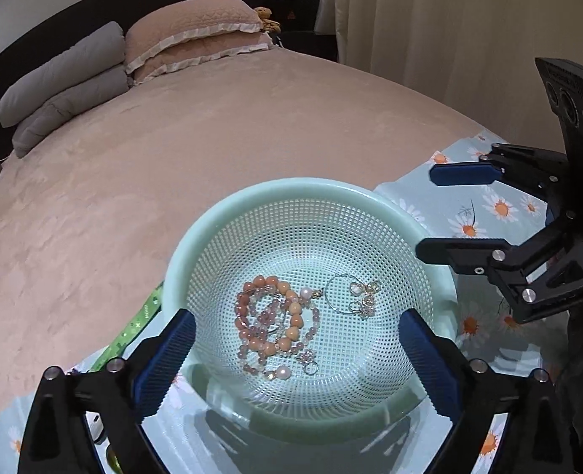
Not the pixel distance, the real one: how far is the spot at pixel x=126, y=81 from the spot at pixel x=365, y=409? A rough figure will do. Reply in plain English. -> Straight-line distance, the spot at pixel x=126, y=81 to the spot at pixel x=365, y=409: 123 cm.
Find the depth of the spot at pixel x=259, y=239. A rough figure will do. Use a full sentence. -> The spot at pixel x=259, y=239 lies at roughly 25 cm from the camera.
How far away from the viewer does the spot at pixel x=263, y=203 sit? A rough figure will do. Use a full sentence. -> The image puts the spot at pixel x=263, y=203 at a depth of 23 cm.
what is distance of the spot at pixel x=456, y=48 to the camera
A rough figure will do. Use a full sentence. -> In camera coordinates, the spot at pixel x=456, y=48 has a depth of 76 cm.
